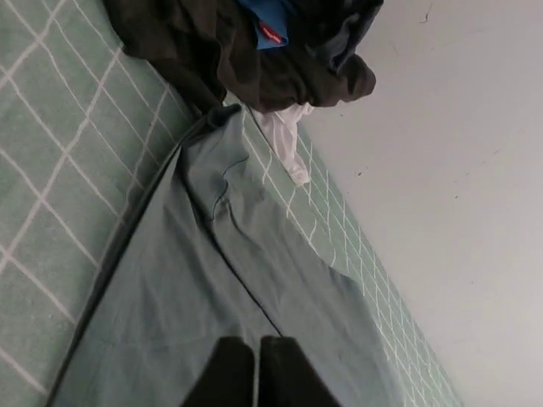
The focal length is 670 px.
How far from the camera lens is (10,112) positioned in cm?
31.7

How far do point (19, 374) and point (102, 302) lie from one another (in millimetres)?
67

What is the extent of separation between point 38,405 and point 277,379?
0.667 feet

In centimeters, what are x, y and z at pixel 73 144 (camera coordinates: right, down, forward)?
(-10.5, -3.1, 35.5)

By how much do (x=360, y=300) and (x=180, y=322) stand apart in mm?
398

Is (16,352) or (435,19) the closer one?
(16,352)

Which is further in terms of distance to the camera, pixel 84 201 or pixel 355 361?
pixel 355 361

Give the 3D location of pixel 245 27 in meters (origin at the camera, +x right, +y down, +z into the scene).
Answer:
(-0.024, -0.161, 0.620)

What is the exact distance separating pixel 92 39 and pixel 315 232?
14.04 inches

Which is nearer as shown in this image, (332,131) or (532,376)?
(332,131)

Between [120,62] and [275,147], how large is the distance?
0.262m

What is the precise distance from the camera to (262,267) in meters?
0.525

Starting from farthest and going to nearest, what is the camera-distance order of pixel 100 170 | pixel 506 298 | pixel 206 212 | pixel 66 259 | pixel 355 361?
pixel 506 298
pixel 355 361
pixel 206 212
pixel 100 170
pixel 66 259

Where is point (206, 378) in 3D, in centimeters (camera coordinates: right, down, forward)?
(-1.0, 2.6, 9.8)

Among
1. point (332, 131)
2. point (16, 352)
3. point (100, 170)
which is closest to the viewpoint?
point (16, 352)

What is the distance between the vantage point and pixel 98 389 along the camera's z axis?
0.995ft

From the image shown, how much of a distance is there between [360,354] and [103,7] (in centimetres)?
42.5

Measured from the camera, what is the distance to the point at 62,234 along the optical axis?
1.047 ft

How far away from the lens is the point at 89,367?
302mm

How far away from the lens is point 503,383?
42.77 inches

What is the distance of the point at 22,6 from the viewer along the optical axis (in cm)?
35.7

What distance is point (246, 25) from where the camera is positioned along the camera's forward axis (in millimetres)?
620

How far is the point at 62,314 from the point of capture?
0.983 ft
